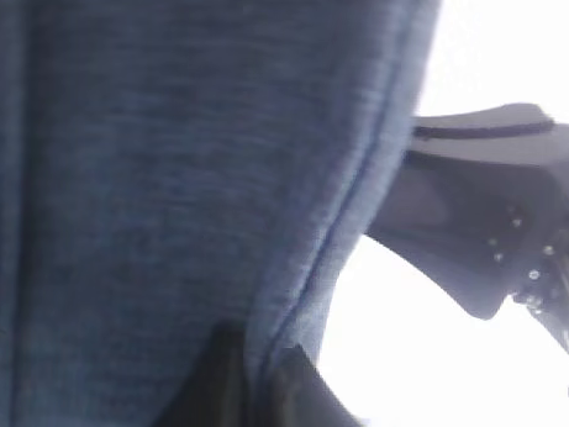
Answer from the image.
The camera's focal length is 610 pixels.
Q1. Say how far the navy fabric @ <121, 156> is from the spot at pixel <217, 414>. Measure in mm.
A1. 55

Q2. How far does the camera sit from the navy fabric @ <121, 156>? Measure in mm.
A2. 116

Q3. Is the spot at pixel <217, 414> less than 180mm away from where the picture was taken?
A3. Yes.

